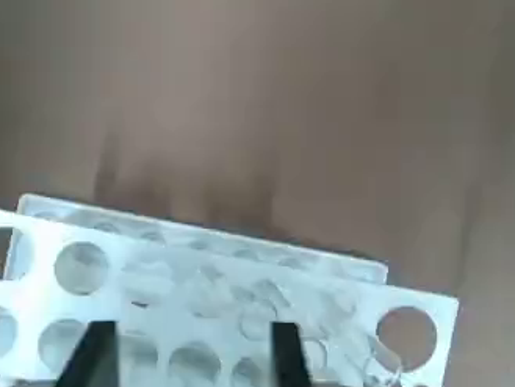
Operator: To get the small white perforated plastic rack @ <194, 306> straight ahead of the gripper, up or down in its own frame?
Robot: down
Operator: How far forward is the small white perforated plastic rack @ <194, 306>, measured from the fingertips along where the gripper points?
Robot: 10.9 centimeters
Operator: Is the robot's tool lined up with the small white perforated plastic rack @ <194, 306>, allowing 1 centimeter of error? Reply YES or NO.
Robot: NO
